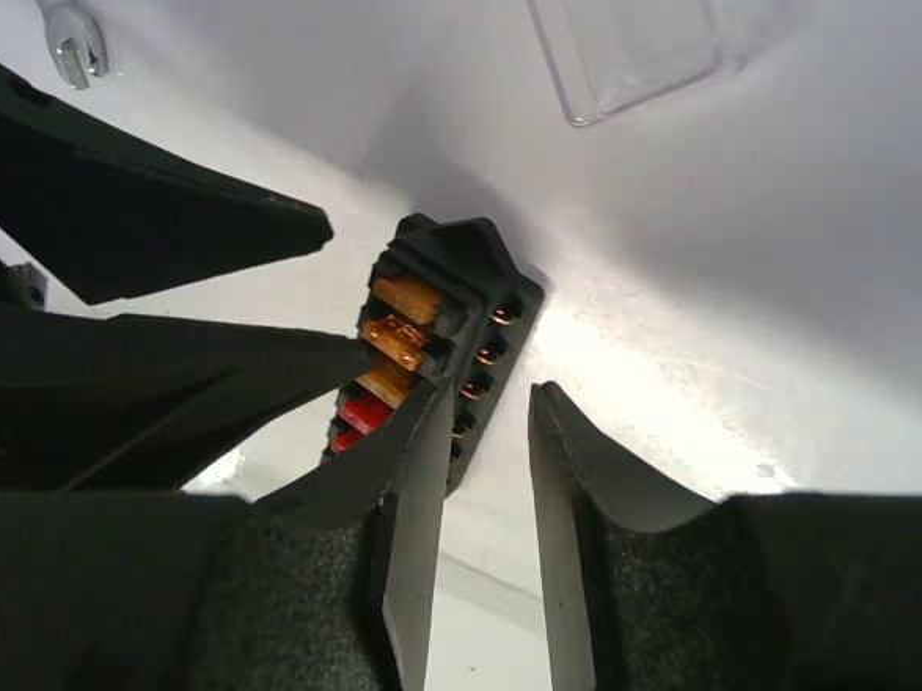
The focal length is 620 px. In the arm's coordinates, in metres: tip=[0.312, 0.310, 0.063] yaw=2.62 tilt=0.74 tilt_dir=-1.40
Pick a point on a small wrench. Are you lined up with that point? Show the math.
Small wrench: pixel (76, 43)
Where the gripper would land if lowered vertically: (566, 330)
Error right in the image ≈ -0.224 m
Error up in the image ≈ 0.093 m
Image right, in the arm's axes = (cos(yaw), sin(yaw)) = (cos(2.62), sin(2.62)) = (-0.867, 0.498)
Image up, in the arm's axes = (-sin(yaw), cos(yaw)) = (-0.498, -0.867)
Move = error right * image right + error up * image up = -0.224 * (-0.867, 0.498) + 0.093 * (-0.498, -0.867) = (0.148, -0.192) m
Target = tip + move = (0.312, 0.310) + (0.148, -0.192) = (0.460, 0.118) m
Distance to move = sqrt(0.148^2 + (-0.192)^2) = 0.242 m
Lined up (within 0.02 m)? 0.242 >= 0.02, so no
